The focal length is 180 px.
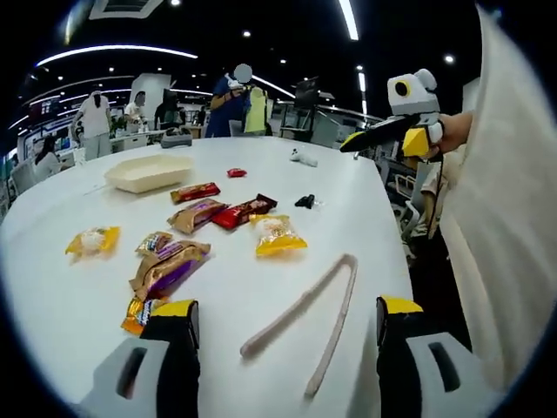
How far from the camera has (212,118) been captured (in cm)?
143.8

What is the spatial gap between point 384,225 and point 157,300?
1.076ft

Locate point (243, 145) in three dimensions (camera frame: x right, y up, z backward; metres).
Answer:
(-0.221, 0.375, -0.934)

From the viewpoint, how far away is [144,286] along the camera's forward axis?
0.097 m

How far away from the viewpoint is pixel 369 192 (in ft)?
1.533

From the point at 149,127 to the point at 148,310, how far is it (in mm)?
4547

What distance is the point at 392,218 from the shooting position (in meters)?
0.326

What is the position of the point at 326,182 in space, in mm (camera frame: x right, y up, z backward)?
(113, 86, -474)

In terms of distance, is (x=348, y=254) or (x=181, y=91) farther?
(x=181, y=91)

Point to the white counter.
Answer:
(51, 227)

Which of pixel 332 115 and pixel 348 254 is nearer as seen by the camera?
pixel 348 254

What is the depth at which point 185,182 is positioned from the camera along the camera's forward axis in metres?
0.332

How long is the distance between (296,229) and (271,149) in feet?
2.536

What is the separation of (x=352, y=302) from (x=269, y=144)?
45.99 inches

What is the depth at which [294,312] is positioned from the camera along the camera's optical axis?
0.126m

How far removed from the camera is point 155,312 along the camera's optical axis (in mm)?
72

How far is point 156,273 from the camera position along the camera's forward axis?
0.355 feet

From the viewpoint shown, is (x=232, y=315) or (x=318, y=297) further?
(x=318, y=297)
